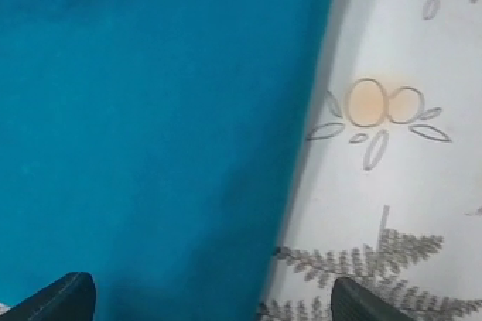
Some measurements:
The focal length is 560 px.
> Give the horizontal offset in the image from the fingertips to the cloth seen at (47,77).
Maybe 4.8cm left.
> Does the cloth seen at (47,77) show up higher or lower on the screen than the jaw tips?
In the picture, the cloth seen at (47,77) appears higher than the jaw tips.
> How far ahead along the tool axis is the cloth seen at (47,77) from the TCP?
Around 5.5cm forward.
